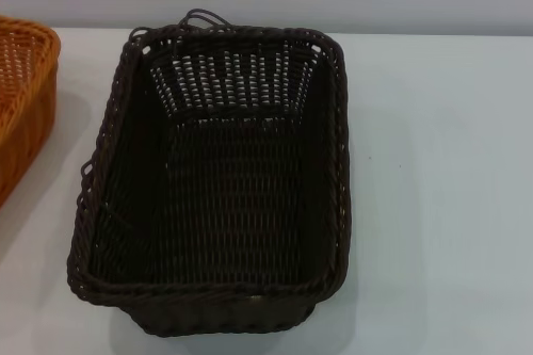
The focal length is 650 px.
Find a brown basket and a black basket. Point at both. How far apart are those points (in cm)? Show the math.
Brown basket: at (18, 96), depth ~ 59.0 cm
Black basket: at (210, 181), depth ~ 63.3 cm
Difference in the image plane ~ 17.8 cm
Depth difference = 63.3 - 59.0 = 4.3 cm
Total distance = sqrt(difference in the image plane**2 + depth difference**2) = sqrt(17.8**2 + 4.3**2) = 18.3 cm
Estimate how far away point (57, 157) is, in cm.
65.8
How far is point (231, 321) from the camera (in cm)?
52.3
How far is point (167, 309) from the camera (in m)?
0.486
